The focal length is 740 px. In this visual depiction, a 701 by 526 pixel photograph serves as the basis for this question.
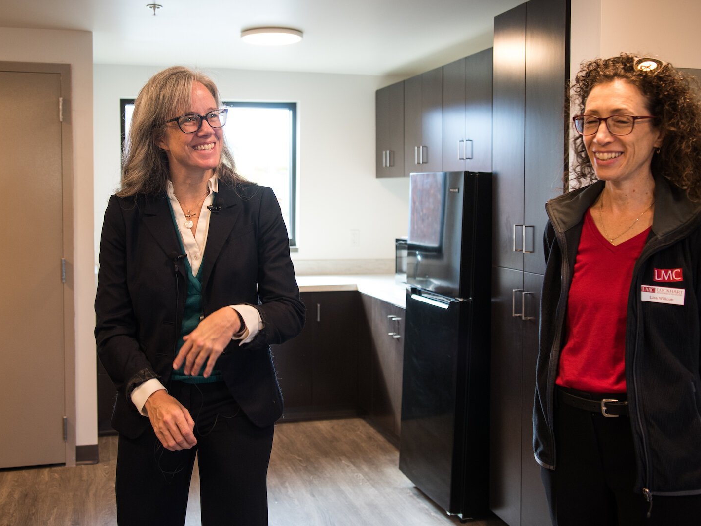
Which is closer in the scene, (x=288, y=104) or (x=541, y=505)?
(x=541, y=505)

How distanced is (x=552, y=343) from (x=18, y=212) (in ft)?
10.1

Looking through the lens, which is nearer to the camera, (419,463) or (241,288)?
(241,288)

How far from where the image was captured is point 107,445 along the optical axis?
14.0ft

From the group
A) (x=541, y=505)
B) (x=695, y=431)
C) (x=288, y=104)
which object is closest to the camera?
(x=695, y=431)

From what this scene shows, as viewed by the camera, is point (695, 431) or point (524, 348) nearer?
point (695, 431)

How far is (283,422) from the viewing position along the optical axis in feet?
15.4

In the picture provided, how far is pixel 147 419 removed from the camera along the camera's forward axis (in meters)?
1.45

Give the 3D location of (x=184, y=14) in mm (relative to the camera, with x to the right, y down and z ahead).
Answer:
(-795, -1192, 3541)

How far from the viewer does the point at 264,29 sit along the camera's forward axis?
386 cm

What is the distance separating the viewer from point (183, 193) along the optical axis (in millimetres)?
1598

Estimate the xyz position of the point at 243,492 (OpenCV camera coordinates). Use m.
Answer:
(-0.21, 0.46, 1.47)

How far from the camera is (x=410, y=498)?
3434 mm

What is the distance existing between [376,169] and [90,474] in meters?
2.82

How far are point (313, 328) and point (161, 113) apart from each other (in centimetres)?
318

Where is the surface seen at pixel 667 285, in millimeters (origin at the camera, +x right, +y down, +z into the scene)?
(635, 46, 1460)

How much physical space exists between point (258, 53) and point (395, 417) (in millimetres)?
2341

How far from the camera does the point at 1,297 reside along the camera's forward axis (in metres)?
3.81

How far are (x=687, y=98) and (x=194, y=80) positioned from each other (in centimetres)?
106

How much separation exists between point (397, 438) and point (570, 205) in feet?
9.19

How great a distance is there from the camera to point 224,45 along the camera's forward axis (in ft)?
14.1

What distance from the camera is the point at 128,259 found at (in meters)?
1.50

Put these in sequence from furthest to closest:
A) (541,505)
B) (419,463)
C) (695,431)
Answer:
(419,463) → (541,505) → (695,431)
